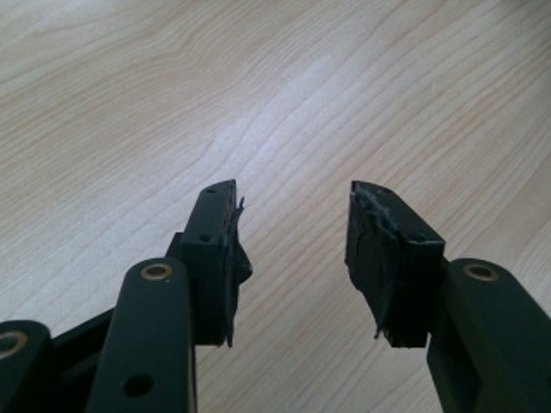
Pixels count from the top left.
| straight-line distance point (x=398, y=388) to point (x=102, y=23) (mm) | 219 |
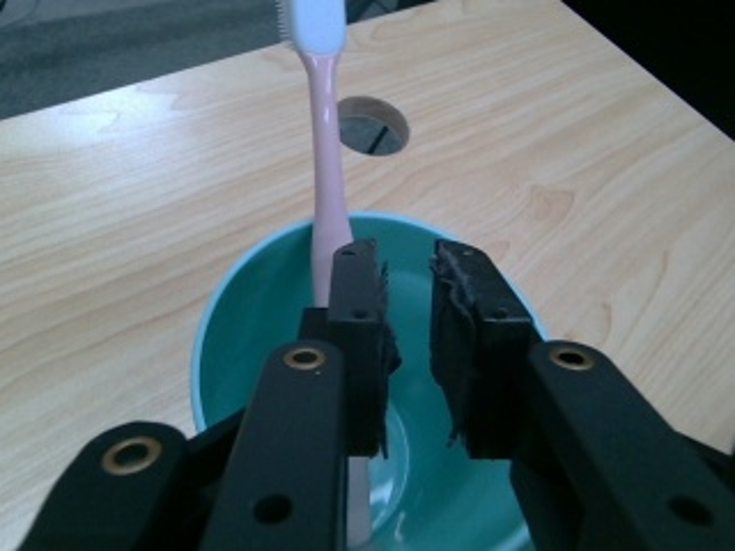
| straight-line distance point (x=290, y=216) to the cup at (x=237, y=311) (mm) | 136 |
